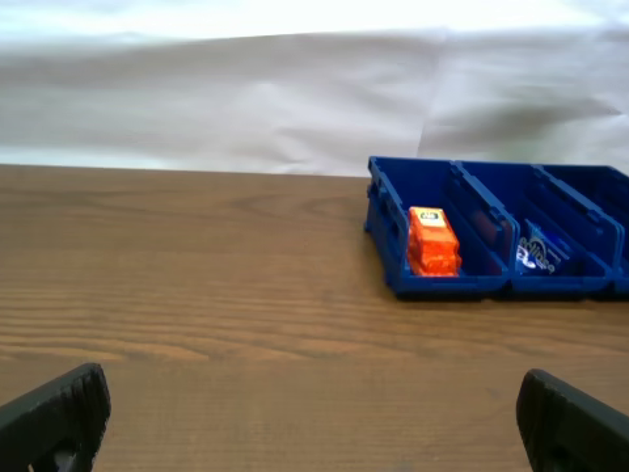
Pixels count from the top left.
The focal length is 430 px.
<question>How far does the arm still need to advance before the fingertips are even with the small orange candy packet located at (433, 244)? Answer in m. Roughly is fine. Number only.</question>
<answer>0.30</answer>
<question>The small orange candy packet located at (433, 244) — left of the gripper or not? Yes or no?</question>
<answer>no</answer>
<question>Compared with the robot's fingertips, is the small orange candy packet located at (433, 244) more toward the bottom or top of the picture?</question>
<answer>top</answer>
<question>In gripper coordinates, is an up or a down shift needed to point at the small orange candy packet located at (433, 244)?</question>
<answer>down</answer>
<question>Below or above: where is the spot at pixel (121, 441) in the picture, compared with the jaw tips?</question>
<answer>below</answer>
